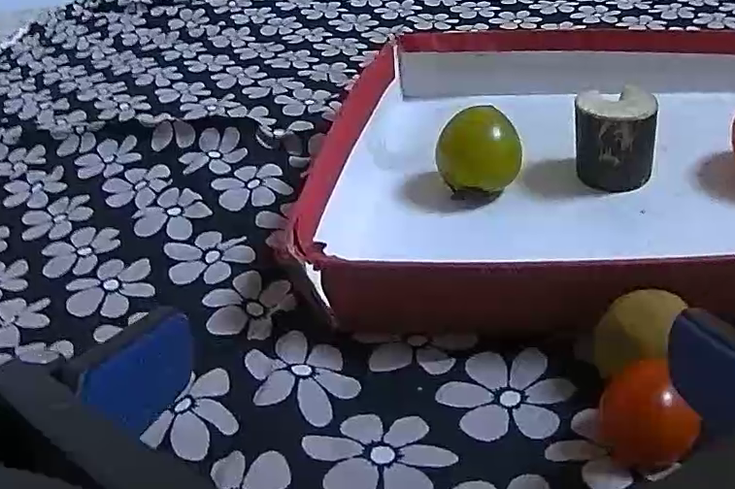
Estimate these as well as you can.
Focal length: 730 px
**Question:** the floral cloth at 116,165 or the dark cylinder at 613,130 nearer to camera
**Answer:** dark cylinder

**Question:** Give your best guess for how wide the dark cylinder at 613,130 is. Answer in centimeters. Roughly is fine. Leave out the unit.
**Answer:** 3

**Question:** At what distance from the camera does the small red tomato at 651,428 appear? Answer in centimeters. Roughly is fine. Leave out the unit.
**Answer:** 16

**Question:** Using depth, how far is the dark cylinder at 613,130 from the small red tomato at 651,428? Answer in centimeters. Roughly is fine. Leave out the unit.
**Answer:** 14

